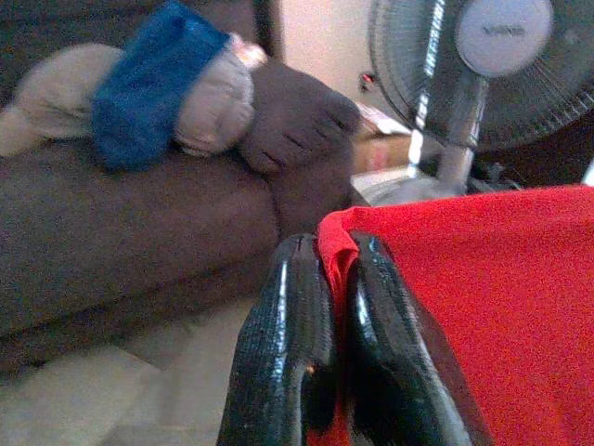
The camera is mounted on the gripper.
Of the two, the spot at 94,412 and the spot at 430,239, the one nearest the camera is the spot at 430,239.
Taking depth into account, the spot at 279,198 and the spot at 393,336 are 29in apart.
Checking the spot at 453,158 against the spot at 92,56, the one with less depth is the spot at 453,158.
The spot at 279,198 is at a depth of 32in.
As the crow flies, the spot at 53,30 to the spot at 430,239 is 44in.
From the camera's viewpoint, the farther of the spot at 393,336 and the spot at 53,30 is the spot at 53,30.
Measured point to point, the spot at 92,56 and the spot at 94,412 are 30in apart.
